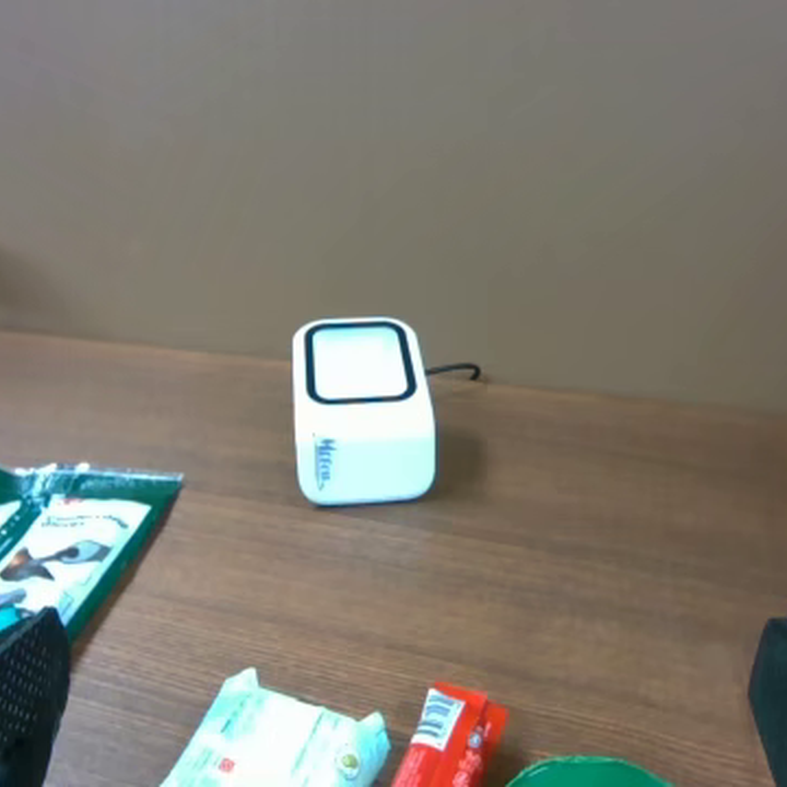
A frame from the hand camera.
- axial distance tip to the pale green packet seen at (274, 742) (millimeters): 113
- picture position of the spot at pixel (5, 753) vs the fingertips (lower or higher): lower
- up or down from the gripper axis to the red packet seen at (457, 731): down
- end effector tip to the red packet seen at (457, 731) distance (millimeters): 198
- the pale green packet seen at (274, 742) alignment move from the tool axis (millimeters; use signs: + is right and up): [-52, -157]
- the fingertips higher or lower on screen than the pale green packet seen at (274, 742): higher
